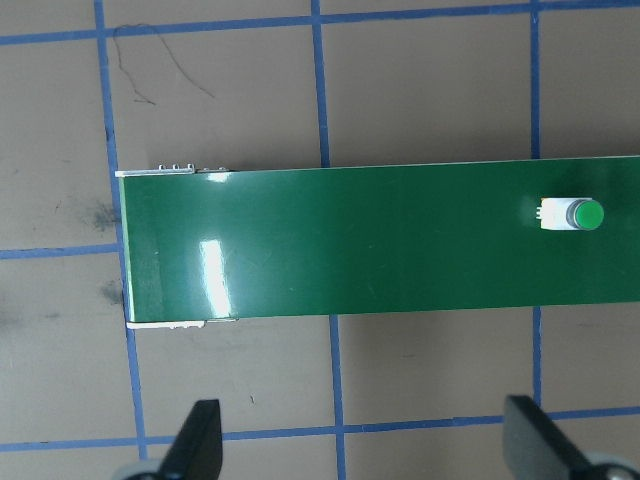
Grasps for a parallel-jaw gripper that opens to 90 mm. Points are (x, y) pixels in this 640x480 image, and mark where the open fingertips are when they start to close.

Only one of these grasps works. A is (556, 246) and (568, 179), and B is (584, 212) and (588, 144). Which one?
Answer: A

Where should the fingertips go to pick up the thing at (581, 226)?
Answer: [[565, 240], [572, 187]]

